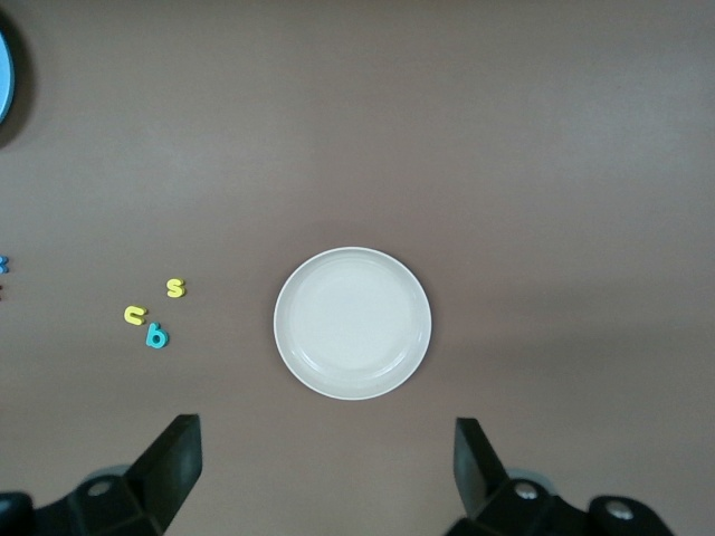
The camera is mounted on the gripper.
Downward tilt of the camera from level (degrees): 82
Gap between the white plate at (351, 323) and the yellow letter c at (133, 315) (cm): 17.4
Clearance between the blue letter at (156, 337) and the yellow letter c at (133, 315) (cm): 0.9
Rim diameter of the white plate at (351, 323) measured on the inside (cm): 18.8
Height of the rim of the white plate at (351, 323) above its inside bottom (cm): 1.7
